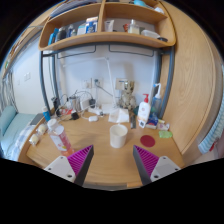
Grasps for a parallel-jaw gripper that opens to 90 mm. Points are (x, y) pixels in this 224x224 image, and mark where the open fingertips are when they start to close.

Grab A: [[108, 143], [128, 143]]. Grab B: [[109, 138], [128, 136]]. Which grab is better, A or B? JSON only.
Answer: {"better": "B", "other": "slips"}

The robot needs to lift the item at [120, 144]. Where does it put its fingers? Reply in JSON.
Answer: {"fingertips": [[108, 133], [128, 135]]}

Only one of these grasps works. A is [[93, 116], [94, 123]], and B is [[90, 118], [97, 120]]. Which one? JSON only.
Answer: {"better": "A", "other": "finger_hits_object"}

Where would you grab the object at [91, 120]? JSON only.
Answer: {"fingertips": [[88, 120], [99, 119]]}

